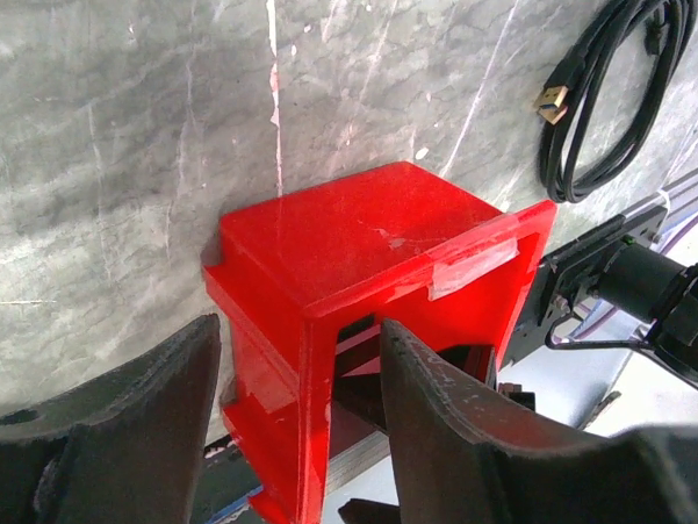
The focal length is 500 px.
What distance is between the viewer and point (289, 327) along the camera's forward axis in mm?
159

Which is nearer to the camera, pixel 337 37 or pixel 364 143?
pixel 337 37

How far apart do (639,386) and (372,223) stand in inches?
34.80

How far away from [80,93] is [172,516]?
120mm

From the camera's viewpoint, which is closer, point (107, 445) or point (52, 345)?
point (107, 445)

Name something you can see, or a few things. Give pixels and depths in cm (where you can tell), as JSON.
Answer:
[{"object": "red bin", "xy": [374, 253], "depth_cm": 17.6}, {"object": "black cable", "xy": [619, 91]}]

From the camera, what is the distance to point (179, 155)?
0.572ft

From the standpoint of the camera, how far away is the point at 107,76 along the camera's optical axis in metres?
0.147

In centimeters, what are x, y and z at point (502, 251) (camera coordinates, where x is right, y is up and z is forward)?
(5.5, 0.4, 18.4)

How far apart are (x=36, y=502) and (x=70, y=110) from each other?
0.127 m

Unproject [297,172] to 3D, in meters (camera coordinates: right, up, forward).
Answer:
(-0.022, 0.038, 0.213)

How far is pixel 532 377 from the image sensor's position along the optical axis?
0.588 meters

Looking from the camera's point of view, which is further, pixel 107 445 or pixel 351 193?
pixel 351 193

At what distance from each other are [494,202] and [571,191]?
2.28 inches

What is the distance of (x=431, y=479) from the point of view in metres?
0.081

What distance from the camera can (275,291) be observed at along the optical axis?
16.3cm

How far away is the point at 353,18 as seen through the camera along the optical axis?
7.60 inches

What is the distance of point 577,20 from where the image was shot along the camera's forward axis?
0.287 m
